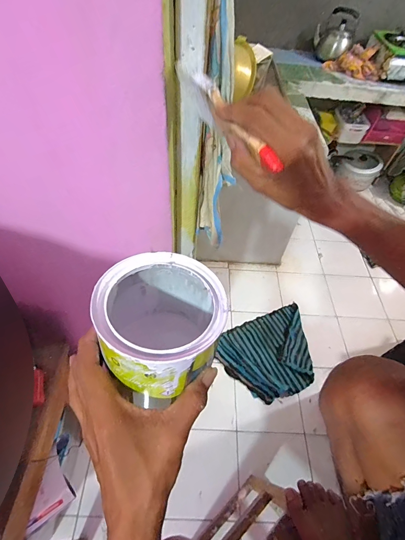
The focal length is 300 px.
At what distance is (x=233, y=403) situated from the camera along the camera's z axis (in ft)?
4.432

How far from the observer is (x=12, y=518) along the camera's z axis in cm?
57.6

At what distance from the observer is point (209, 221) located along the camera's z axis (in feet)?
1.789

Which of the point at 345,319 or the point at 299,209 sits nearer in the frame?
the point at 299,209

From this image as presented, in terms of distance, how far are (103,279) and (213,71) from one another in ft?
0.953

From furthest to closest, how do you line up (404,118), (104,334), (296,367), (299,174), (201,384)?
1. (404,118)
2. (296,367)
3. (299,174)
4. (201,384)
5. (104,334)

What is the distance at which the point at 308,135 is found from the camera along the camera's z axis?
265mm

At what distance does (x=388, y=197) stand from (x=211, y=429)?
215.5 cm

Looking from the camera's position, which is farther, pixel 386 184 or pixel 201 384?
pixel 386 184

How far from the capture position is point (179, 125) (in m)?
0.393

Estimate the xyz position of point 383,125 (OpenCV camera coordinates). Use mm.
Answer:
(1256, -1002, 2069)

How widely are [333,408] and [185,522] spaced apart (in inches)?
41.75

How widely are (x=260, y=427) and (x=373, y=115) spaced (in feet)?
6.837

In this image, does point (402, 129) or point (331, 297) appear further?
point (402, 129)

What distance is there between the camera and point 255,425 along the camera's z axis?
1.299 metres

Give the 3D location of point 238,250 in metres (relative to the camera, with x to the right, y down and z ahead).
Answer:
(0.222, -0.118, 1.844)

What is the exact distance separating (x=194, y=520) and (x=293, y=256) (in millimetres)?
1395

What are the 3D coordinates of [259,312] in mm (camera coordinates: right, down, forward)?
(314, 236, 1646)

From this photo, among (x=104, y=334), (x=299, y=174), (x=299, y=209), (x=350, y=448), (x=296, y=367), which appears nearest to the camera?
(x=104, y=334)

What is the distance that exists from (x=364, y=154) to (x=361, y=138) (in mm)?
141

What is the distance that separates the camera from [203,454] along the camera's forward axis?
1.230 m

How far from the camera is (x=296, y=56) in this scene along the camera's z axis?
201.2cm

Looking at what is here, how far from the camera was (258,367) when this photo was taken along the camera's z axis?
1.419 meters
